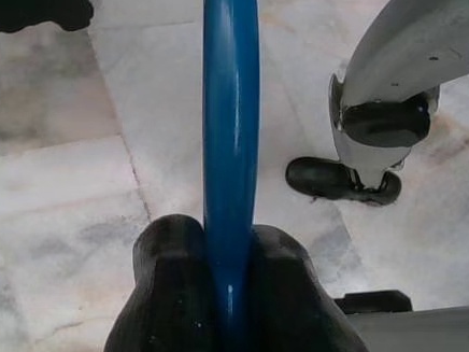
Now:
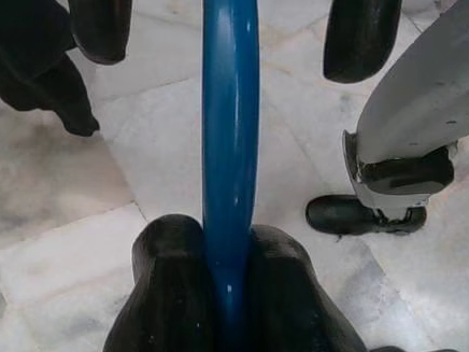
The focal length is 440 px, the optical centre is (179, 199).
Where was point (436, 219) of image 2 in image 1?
[409, 196]
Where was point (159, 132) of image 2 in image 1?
[156, 71]
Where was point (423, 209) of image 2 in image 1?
[398, 181]
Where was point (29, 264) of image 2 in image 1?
[7, 180]
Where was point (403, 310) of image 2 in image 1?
[362, 276]
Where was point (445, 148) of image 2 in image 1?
[425, 99]
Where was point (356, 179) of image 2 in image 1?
[337, 127]
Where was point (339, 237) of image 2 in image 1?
[314, 198]
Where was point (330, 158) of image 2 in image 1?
[319, 122]
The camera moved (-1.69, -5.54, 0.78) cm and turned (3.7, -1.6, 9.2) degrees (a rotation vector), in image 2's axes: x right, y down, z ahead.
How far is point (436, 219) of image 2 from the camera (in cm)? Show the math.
Match in image 1: (409, 196)
Lens distortion: small
Without the rotation = (409, 196) rotated by (-3.7, 1.6, -9.2) degrees = (423, 186)
Disparity in y = 186 - 219 = -33 px
Pixels from centre = 186 - 199 = -13 px
Depth = (focal length · move down - pixels from centre · move ahead) / disparity = (440 · (-5.54) - (-13) · 0.78) / (-33) = (-2437.6 - (-10.14)) / (-33) = -2427.46 / (-33) = 73.6 cm
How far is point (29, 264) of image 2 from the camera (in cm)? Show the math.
Match in image 1: (7, 180)
Lens distortion: small
Without the rotation = (7, 180) rotated by (-3.7, 1.6, -9.2) degrees = (22, 235)
Disparity in y = 235 - 264 = -29 px
Pixels from centre = 235 - 199 = 36 px
Depth = (focal length · move down - pixels from centre · move ahead) / disparity = (440 · (-5.54) - 36 · 0.78) / (-29) = (-2437.6 - 28.08) / (-29) = -2465.68 / (-29) = 85.0 cm
